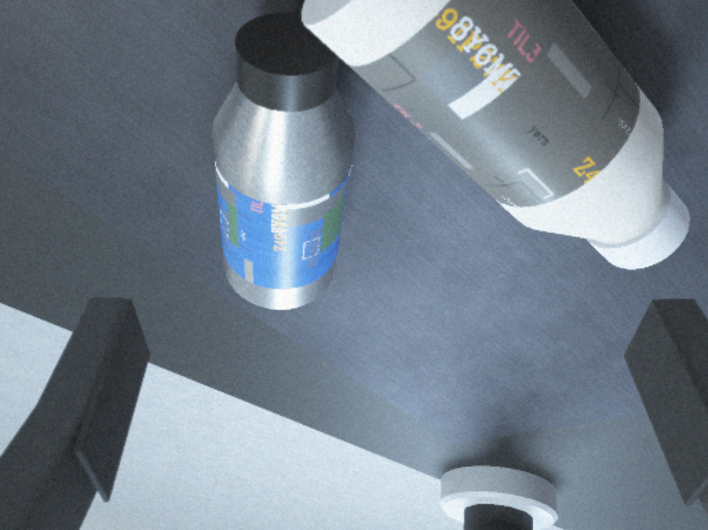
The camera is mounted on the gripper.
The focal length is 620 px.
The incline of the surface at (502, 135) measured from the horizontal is 2°.
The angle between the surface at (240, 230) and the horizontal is 27°.
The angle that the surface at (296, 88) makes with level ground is 22°.
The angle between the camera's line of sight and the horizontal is 36°.
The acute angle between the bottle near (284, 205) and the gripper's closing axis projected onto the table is 84°.
